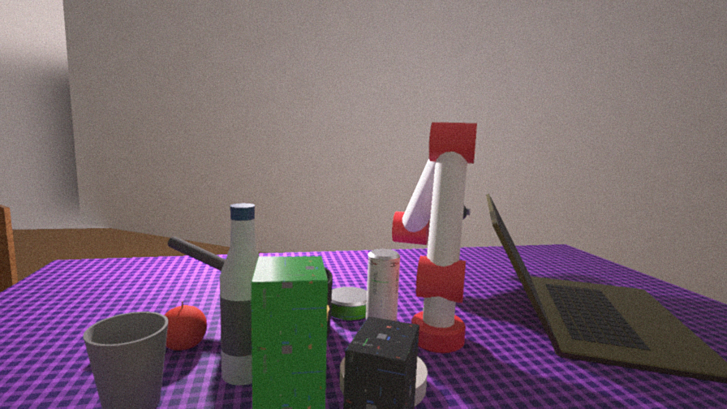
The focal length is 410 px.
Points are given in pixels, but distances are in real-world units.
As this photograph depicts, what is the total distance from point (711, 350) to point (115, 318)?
0.860 meters

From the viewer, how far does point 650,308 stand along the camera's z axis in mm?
788

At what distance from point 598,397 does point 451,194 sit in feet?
1.086

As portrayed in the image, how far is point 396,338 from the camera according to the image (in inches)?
16.23

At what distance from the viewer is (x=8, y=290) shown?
0.796 m

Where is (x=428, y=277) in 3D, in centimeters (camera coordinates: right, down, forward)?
(9.8, 11.1, 61.5)

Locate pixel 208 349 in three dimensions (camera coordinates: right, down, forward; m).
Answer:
(-0.233, 0.217, 0.608)

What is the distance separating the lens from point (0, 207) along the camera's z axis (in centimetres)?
125.4

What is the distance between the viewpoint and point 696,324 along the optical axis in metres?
0.755

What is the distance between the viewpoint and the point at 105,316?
2.309ft

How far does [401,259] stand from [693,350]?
2.045ft

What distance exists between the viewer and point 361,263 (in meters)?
1.046

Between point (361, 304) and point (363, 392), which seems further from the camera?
point (361, 304)

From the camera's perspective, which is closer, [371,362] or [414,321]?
[371,362]

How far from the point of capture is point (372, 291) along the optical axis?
665mm

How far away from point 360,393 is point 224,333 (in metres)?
0.220

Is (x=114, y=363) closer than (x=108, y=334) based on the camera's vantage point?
Yes
